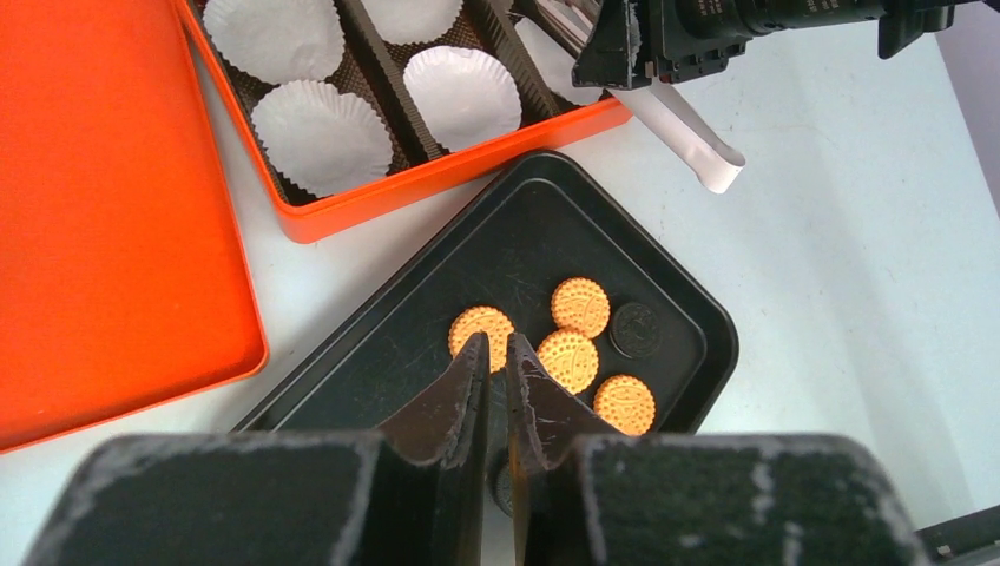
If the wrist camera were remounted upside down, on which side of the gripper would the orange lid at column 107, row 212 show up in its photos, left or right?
right
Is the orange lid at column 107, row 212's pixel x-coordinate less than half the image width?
yes
